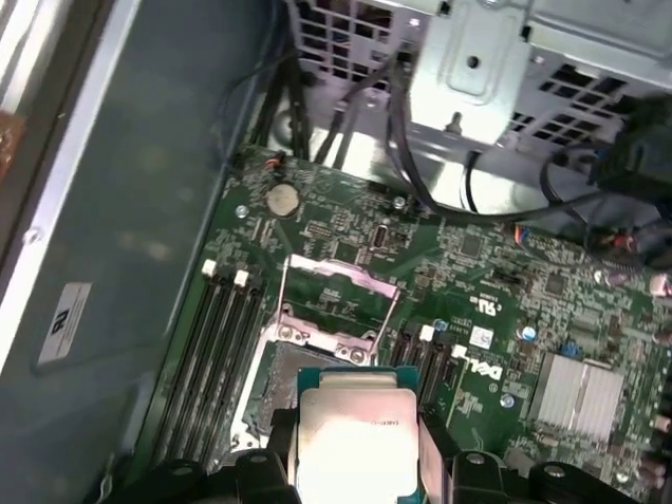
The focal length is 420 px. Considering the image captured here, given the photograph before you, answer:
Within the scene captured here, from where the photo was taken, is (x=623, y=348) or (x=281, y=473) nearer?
(x=281, y=473)

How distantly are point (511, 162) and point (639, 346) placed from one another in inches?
5.59

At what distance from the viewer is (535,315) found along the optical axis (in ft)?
0.864

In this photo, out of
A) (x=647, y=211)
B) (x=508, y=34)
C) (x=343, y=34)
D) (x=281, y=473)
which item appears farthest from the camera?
(x=647, y=211)

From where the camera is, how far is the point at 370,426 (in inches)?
5.85

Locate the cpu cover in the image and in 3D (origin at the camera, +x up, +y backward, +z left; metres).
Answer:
(341, 272), at (-0.013, -0.266, -0.004)

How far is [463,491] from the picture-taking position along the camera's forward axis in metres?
0.094

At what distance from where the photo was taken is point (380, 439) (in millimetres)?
148

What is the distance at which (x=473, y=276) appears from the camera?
0.266 m

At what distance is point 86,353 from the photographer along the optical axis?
175 millimetres

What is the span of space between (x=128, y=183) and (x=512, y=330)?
0.230 metres

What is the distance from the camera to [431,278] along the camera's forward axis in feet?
0.871

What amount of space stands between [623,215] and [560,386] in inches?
4.98

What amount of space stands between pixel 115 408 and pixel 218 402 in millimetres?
57

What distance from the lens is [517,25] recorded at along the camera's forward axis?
0.641 ft

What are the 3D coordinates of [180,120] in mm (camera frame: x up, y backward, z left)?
(61, -194, 72)

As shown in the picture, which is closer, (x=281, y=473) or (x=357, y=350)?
(x=281, y=473)

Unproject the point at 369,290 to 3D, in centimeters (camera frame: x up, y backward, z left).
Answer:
(-2.4, -26.5, -2.1)
